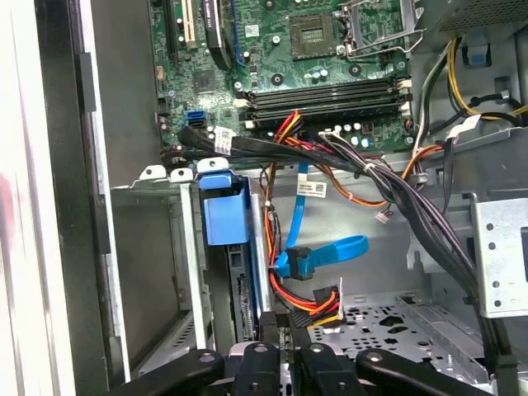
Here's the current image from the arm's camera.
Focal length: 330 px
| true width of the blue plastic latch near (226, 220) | 23 millimetres |
